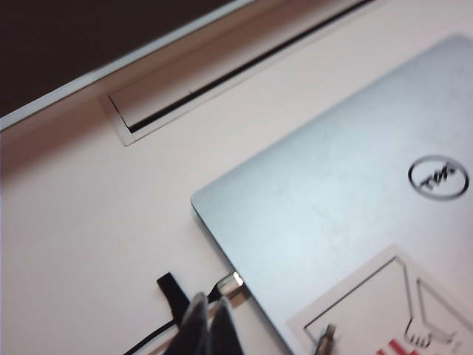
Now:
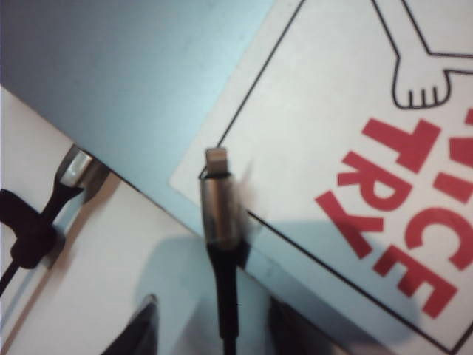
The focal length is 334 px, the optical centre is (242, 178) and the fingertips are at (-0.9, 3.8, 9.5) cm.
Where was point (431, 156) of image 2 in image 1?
out of view
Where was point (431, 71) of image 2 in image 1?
[424, 331]
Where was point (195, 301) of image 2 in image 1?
out of view
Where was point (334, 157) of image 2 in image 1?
[373, 349]
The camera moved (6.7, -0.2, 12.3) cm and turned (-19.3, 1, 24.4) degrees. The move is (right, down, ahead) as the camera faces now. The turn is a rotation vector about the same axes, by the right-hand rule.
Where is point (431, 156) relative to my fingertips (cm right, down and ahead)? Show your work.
Match in image 1: out of view, so can't triangulate
Depth ~ 8.0 cm
Right of the camera = (x - centre x) * depth / focal length = (431 - 242) * 8.0 / 334 = 4.5 cm
Down from the camera = (y - centre y) * depth / focal length = (156 - 178) * 8.0 / 334 = -0.5 cm
From the fingertips = (right, down, depth) - fingertips = (4.5, -0.5, 8.0) - (-0.9, 3.8, 9.5) = (5.4, -4.3, -1.5) cm
Between the fingers? no
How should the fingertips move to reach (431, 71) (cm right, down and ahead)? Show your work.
Match in image 1: (424, 331)
Lens distortion: small
Without the rotation = (424, 331) rotated by (19.3, -1, -24.4) degrees = (429, 132)
Parallax in y = 132 - 71 = 61 px
Pixels from centre = 132 - 178 = -46 px
Depth = (focal length * move down - pixels from centre * move ahead) / parallax = (334 * (-0.2) - (-46) * 12.3) / 61 = (-66.8 - (-565.8)) / 61 = 499 / 61 = 8.2 cm
Right of the camera = (x - centre x) * depth / focal length = (431 - 242) * 8.2 / 334 = 4.6 cm
Down from the camera = (y - centre y) * depth / focal length = (71 - 178) * 8.2 / 334 = -2.6 cm
From the fingertips = (right, down, depth) - fingertips = (4.6, -2.6, 8.2) - (-0.9, 3.8, 9.5) = (5.5, -6.4, -1.3) cm
Between the fingers? no
